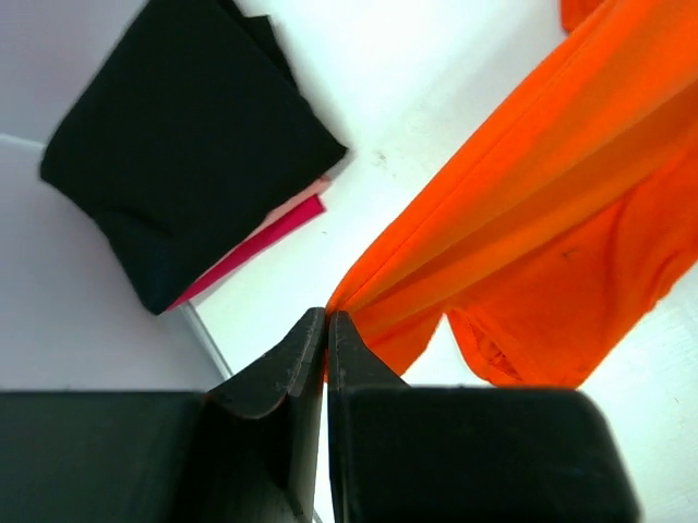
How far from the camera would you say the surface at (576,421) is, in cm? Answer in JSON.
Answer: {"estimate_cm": 3.3}
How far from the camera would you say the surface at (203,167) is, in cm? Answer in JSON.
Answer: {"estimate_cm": 41.4}
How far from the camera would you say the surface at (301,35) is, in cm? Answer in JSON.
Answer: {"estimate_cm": 43.6}
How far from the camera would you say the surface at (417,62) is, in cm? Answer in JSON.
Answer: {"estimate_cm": 39.4}
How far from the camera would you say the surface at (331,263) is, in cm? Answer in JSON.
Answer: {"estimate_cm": 44.2}
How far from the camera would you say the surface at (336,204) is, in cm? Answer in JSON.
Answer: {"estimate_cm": 43.6}
